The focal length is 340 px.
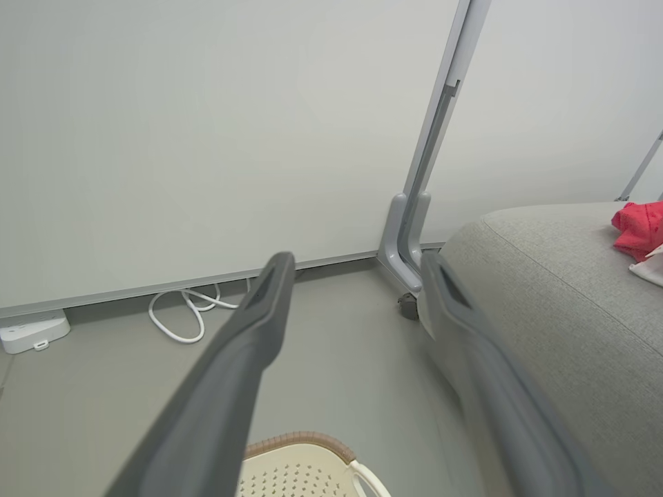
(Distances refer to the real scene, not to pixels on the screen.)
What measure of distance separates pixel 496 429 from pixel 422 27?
0.683 m

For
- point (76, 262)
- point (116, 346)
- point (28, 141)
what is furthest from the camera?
point (116, 346)

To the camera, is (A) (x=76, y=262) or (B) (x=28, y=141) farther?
(A) (x=76, y=262)

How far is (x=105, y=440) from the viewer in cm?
50.4

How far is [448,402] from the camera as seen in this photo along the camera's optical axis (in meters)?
0.620

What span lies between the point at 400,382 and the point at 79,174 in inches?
24.54

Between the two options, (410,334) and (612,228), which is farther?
(410,334)

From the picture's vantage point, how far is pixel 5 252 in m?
0.525

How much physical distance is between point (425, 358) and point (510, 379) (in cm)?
68.9

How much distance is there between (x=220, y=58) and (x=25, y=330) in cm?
54.8

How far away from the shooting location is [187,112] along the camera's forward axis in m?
0.512

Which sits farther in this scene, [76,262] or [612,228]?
[76,262]

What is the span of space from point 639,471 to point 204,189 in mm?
682

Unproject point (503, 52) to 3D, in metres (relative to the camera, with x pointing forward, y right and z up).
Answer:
(0.661, 0.363, 0.418)

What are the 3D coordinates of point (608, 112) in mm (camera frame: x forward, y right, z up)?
(904, 835, 411)

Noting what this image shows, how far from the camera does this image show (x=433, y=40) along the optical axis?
23.40 inches

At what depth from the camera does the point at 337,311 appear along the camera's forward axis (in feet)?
2.546

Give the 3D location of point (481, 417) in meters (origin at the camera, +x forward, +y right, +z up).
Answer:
(0.059, 0.027, -0.031)

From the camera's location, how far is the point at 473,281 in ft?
1.616

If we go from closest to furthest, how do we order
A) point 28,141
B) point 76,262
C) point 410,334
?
point 28,141 < point 76,262 < point 410,334

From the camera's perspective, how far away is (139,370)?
601mm

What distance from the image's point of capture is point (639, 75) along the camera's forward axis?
0.858 m

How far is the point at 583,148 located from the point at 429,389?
35.58 inches
